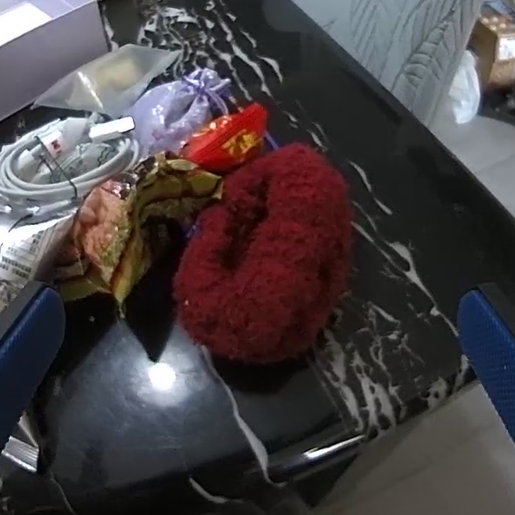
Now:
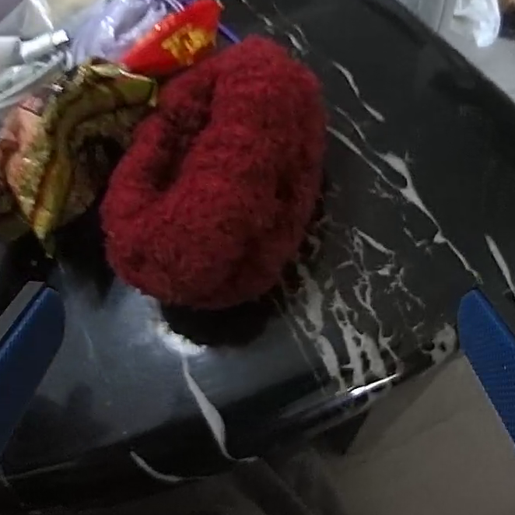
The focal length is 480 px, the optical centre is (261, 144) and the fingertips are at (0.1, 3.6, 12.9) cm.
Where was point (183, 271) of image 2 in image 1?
[250, 334]
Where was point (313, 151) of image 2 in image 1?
[345, 243]
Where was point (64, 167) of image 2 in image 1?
[139, 243]
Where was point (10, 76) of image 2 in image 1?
[80, 154]
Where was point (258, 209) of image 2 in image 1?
[308, 288]
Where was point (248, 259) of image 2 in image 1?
[296, 326]
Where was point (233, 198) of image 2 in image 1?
[292, 280]
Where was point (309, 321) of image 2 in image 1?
[334, 374]
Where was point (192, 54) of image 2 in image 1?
[244, 153]
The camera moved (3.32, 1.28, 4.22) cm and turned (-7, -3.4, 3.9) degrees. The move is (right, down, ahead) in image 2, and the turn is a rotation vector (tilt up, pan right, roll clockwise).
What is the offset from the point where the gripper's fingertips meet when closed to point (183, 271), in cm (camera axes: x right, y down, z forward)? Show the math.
In image 1: (250, 334)
Lens distortion: large, but it mostly cancels out here
Corrected for the turn = (250, 334) rotated by (7, 3.4, -3.9) degrees = (289, 269)
Shift in x = 289 - 183 = 106 px
Pixels from centre = 289 - 261 = 28 px
Depth = (focal length * move right - pixels from centre * move ahead) / shift = (480 * 3.32 - 28 * 4.22) / 106 = (1593.6 - 118.16) / 106 = 1475.44 / 106 = 13.9 cm
Right of the camera ~ -2.4 cm
Down from the camera ~ 3.8 cm
From the fingertips = (right, down, depth) - fingertips = (-2.4, 3.8, 13.9) - (0.1, 3.6, 12.9) = (-2.5, 0.2, 1.0) cm
Would closing now pinch that exact spot? maybe
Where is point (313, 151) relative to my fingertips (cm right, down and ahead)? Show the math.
In image 1: (345, 243)
Lens distortion: small
Corrected for the turn = (345, 243) rotated by (7, 3.4, -3.9) degrees = (378, 177)
Shift in x = 378 - 313 = 65 px
Pixels from centre = 378 - 261 = 117 px
Depth = (focal length * move right - pixels from centre * move ahead) / shift = (480 * 3.32 - 117 * 4.22) / 65 = (1593.6 - 493.74) / 65 = 1099.86 / 65 = 16.9 cm
Right of the camera = (x - centre x) * depth / focal length = (313 - 261) * 16.9 / 480 = 1.8 cm
Down from the camera = (y - centre y) * depth / focal length = (151 - 144) * 16.9 / 480 = 0.2 cm
From the fingertips = (right, down, depth) - fingertips = (1.8, 0.2, 16.9) - (0.1, 3.6, 12.9) = (1.7, -3.4, 4.0) cm
Would closing now pinch that exact spot? no
